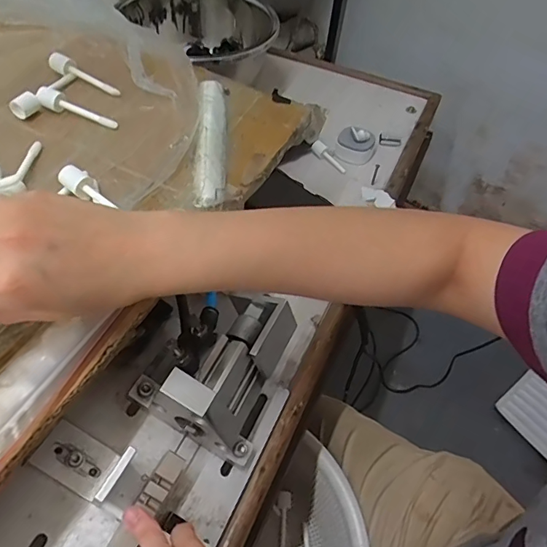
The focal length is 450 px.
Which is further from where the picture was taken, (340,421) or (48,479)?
(340,421)

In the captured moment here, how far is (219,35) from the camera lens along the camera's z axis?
0.826 metres

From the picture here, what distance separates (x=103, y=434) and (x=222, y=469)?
9.8 cm

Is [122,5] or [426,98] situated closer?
[122,5]

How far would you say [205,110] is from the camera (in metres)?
0.439

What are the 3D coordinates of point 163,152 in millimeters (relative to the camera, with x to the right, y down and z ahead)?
(-101, -111, 418)

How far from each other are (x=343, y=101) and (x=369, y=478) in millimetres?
674

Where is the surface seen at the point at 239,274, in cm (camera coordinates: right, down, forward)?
(-2.0, 0.1, 27.2)

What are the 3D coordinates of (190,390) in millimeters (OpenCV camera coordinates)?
(-59, 83, 322)

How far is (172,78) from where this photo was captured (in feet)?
1.480

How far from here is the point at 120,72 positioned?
1.581ft

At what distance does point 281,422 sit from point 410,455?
9.33 inches

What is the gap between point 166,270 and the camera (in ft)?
0.857

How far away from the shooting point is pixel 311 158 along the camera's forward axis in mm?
676

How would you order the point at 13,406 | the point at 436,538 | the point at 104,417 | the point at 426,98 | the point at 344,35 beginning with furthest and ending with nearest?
the point at 344,35
the point at 426,98
the point at 436,538
the point at 104,417
the point at 13,406

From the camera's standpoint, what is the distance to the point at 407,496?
20.20 inches

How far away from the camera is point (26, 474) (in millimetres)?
316

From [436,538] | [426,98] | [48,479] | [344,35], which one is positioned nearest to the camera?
[48,479]

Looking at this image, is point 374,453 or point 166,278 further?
point 374,453

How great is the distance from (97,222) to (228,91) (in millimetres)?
288

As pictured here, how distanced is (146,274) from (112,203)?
0.447 ft

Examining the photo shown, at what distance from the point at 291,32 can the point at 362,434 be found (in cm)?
140.3

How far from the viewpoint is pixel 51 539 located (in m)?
0.310
